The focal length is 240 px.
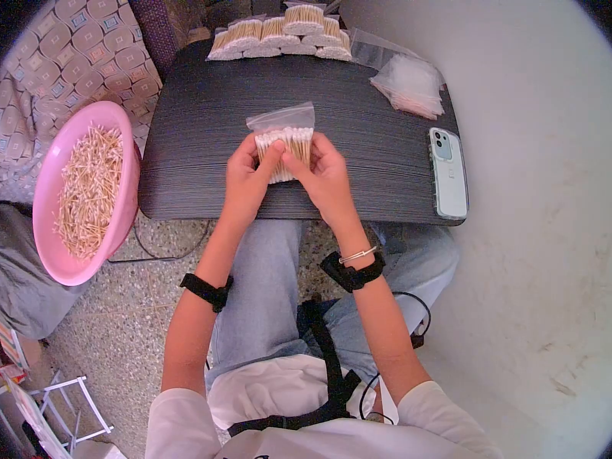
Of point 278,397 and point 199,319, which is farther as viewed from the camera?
point 278,397

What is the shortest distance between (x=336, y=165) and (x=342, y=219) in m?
0.070

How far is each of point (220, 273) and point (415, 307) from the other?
36.2cm

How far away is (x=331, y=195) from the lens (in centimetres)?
28.8

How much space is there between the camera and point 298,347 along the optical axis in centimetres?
39.7

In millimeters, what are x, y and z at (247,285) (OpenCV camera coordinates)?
(-90, 85, 344)

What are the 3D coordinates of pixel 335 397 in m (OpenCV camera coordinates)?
(0.049, 0.280, 0.315)

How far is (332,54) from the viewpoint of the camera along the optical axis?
1.106ft

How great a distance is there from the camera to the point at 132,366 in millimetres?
697

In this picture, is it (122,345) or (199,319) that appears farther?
(122,345)

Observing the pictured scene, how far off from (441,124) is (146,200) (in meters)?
0.537

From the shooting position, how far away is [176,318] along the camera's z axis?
263mm

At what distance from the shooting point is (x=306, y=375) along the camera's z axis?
0.349 meters

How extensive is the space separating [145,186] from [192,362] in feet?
0.925

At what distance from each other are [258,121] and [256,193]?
87mm

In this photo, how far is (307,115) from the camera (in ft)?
0.825

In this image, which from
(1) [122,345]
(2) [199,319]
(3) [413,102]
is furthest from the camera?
(1) [122,345]

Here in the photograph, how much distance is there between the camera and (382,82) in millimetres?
353

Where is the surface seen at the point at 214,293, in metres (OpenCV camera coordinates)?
(-0.121, 0.083, 0.285)

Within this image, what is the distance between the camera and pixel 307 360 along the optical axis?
363 millimetres

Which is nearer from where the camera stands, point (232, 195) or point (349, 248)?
point (232, 195)

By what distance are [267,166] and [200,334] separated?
229 mm

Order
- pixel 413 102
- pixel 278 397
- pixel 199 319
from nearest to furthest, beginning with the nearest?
pixel 199 319 < pixel 278 397 < pixel 413 102
